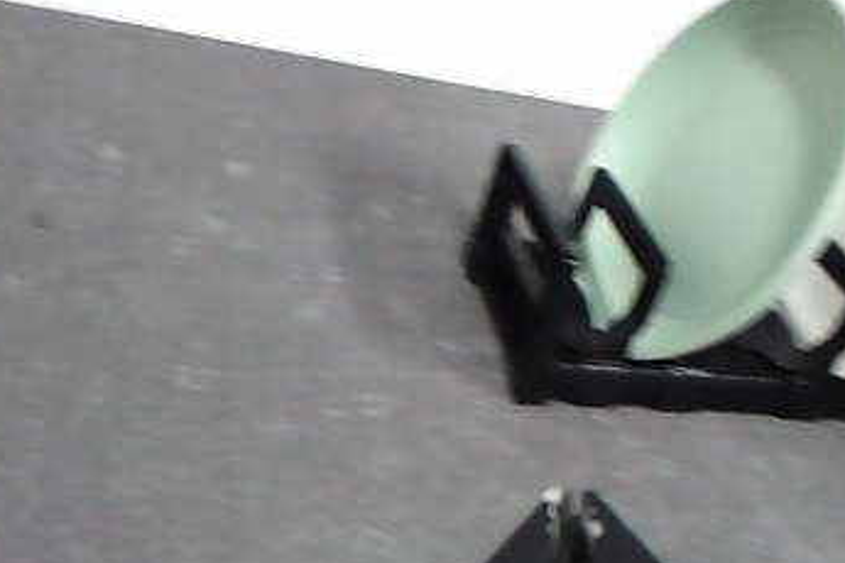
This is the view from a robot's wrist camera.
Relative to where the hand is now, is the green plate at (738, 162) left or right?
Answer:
Right.
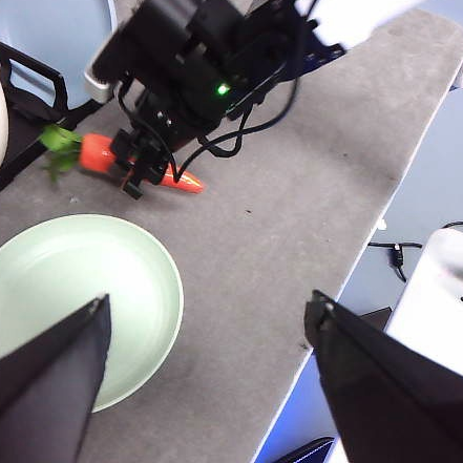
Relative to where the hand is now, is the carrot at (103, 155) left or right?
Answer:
Left.
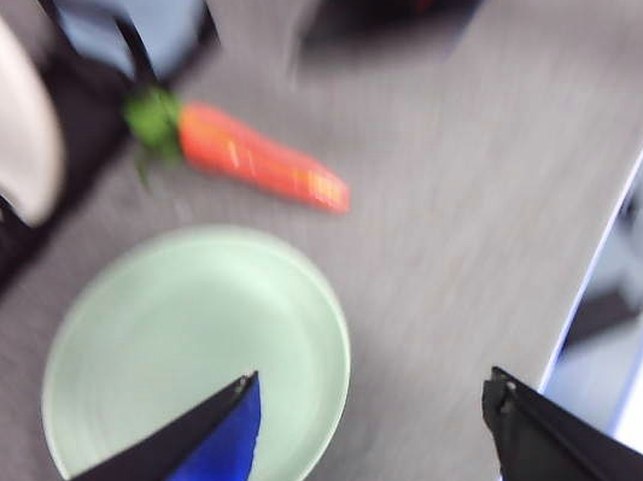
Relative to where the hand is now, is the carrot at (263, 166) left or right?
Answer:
Left.
